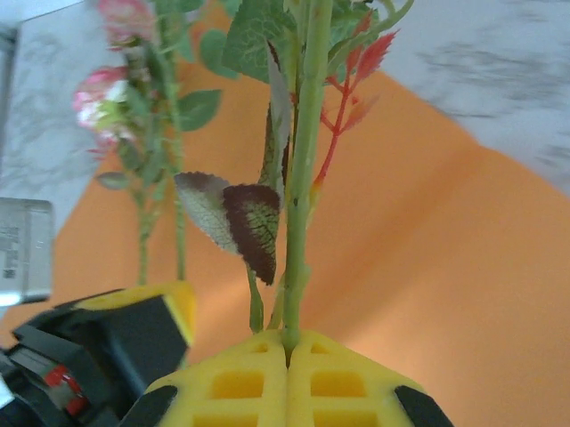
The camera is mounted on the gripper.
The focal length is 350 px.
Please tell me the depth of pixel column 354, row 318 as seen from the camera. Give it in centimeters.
24.1 centimeters.
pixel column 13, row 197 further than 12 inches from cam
Yes.
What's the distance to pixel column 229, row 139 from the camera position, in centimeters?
30.8 centimeters.
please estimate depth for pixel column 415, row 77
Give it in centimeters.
23.4 centimeters.
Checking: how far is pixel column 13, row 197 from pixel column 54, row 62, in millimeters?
197 millimeters.
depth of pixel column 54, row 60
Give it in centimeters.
47.0 centimeters.
